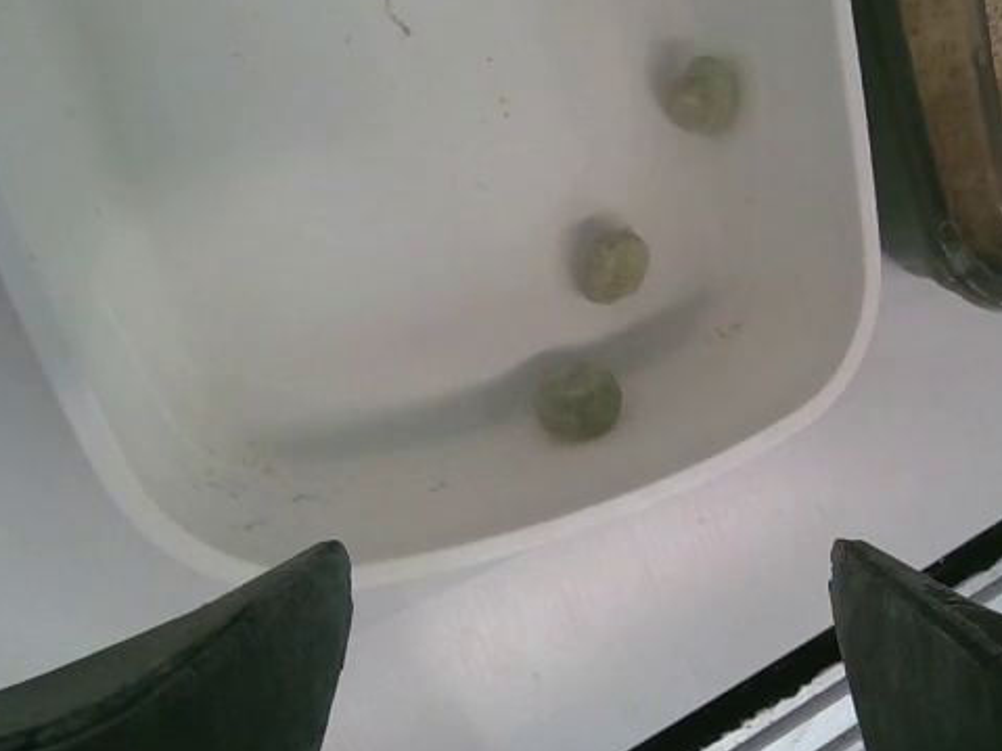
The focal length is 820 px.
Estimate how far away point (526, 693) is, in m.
0.360
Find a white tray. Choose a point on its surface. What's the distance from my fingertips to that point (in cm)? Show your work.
Where the fingertips would meet: at (588, 561), depth: about 14.9 cm
White tray: at (285, 191), depth: about 29.5 cm
Forward = object depth - fingertip depth = 29.5 - 14.9 = 14.6 cm
Right of the fingertips: about -11.3 cm
Down from the fingertips: about -11.6 cm
Total distance = sqrt(forward^2 + right^2 + down^2) = sqrt(14.6^2 + (-11.3)^2 + (-11.6)^2) = 21.8 cm
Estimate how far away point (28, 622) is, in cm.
28.0
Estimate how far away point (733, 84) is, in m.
0.334
